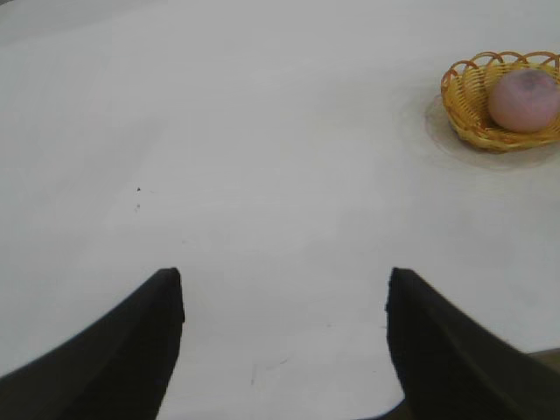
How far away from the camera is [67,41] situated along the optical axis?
55.2cm

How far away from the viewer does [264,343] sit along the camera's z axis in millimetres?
346

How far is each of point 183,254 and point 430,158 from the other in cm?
26.0

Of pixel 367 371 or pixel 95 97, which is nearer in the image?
pixel 367 371

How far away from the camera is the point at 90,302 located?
0.362 meters

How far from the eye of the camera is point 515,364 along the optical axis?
7.7 centimetres

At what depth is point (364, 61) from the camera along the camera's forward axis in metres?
0.545

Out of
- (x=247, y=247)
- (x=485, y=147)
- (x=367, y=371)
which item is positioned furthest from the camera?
(x=485, y=147)

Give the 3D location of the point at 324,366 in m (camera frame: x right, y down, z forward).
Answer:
(0.029, 0.125, 0.337)

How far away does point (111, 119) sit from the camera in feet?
1.572

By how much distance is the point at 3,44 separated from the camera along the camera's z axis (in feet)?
1.792

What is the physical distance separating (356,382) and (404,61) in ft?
1.245

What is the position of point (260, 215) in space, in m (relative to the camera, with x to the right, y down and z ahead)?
(-0.023, 0.016, 0.413)

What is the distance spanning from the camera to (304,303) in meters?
0.365

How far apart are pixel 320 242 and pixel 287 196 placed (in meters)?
0.058

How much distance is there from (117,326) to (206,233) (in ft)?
1.031

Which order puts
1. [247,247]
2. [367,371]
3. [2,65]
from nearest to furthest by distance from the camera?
[367,371]
[247,247]
[2,65]

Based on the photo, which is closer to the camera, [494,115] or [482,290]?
[482,290]

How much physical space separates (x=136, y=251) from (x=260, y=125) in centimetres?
18.3

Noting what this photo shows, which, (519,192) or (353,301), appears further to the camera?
(519,192)

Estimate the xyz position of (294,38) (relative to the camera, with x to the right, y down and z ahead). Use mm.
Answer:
(11, -200, 567)

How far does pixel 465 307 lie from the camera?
1.201 ft

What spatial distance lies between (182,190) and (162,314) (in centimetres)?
33.2
